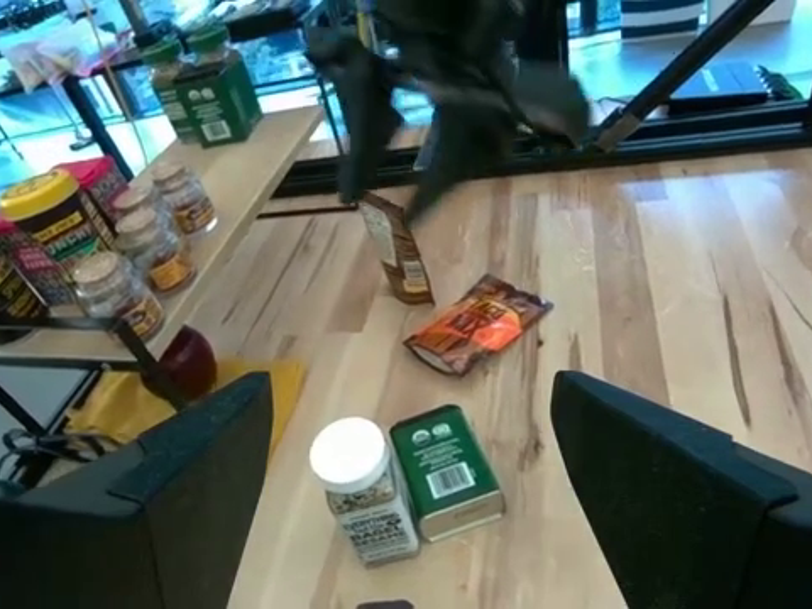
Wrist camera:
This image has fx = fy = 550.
<question>After mirroring the image left-to-right, on which side of the gripper, left or right, would the orange-brown foil packet located at (488,320) sit?</question>
<answer>left</answer>
<question>If objects are stored in an array ordered by image column, with index 0 at the left, which gets the last index: the orange-brown foil packet located at (488,320) or the white-lidded seasoning jar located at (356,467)?</question>
<answer>the orange-brown foil packet</answer>
<question>Moving at the same steady speed straight from the camera, which could the gripper reach first, the orange-brown foil packet located at (488,320) or the white-lidded seasoning jar?</question>
<answer>the white-lidded seasoning jar</answer>
<question>If y grows downward from the top of the photo, does the white-lidded seasoning jar have a bigger y than the orange-brown foil packet located at (488,320)?</question>
<answer>yes</answer>
<question>If each object's y is its pixel distance from the top edge of the image, which is nearer zero, the orange-brown foil packet located at (488,320) or the white-lidded seasoning jar?</question>
<answer>the orange-brown foil packet</answer>
<question>Suppose a sound pulse were emitted from the camera. Which would it hit later, the orange-brown foil packet located at (488,320) or the white-lidded seasoning jar?</question>
<answer>the orange-brown foil packet</answer>
